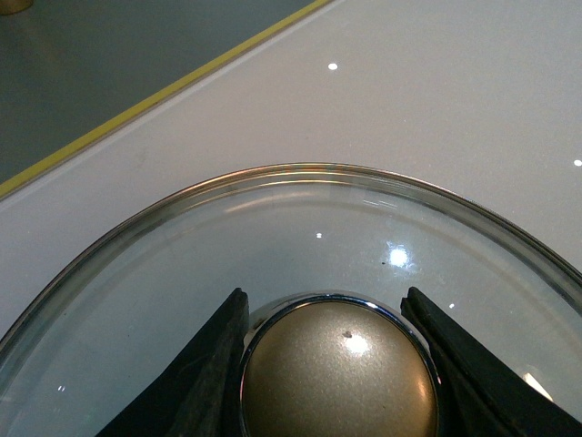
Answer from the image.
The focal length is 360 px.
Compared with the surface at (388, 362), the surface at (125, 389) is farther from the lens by 7.2 cm.
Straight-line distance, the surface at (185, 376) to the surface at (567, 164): 23.6 cm.
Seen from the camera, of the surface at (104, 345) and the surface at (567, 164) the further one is the surface at (567, 164).
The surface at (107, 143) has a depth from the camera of 23.7 cm.
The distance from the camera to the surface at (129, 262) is 17.1 cm.
